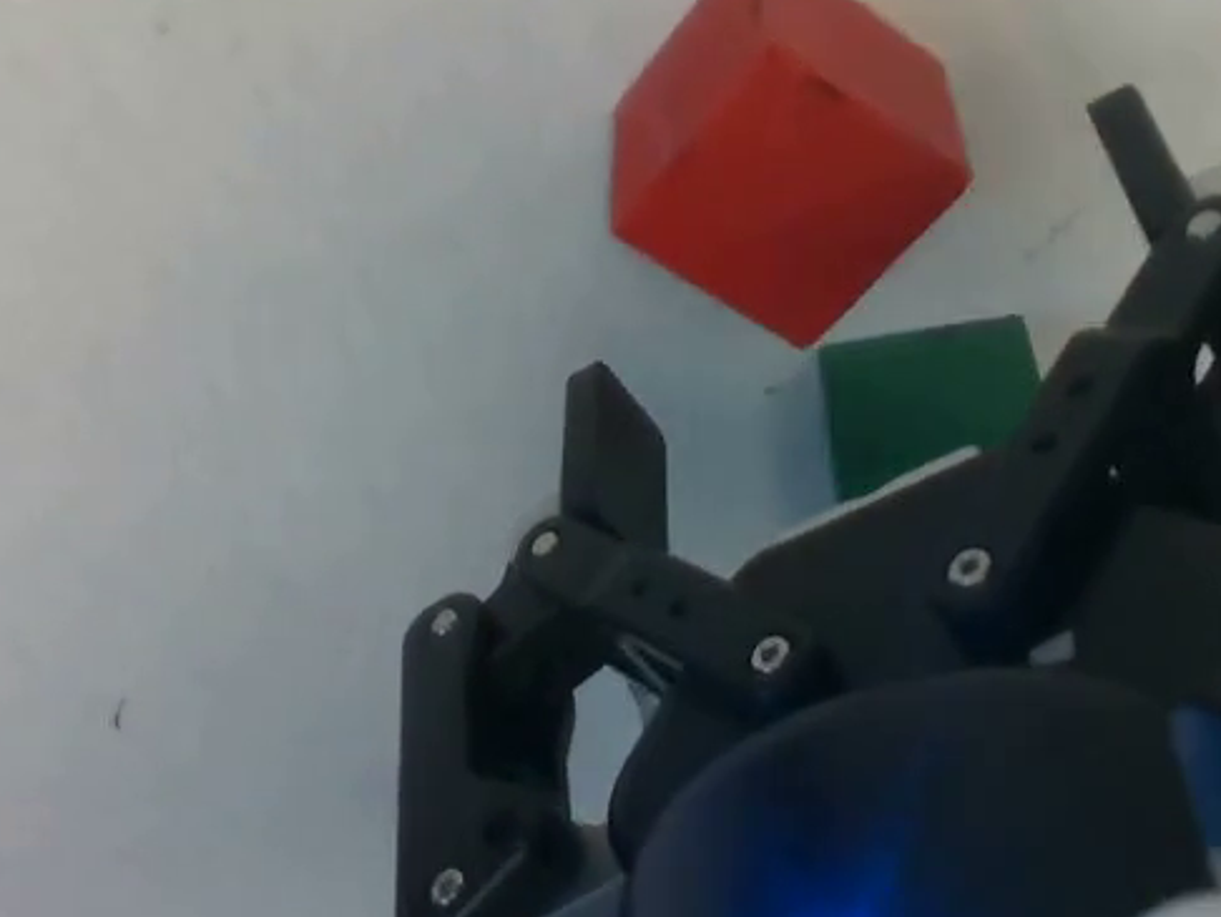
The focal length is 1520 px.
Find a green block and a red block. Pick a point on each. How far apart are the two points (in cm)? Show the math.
Green block: pixel (913, 395), depth ≈ 34.8 cm
Red block: pixel (790, 149), depth ≈ 27.5 cm
Offset in the image plane ≈ 5.4 cm
Depth offset = 34.8 - 27.5 = 7.3 cm
Straight-line distance = √(offset in the image plane² + depth offset²) = √(5.4² + 7.3²) = 9.1 cm
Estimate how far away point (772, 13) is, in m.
0.27
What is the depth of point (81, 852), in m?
0.50
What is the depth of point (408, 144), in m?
0.33
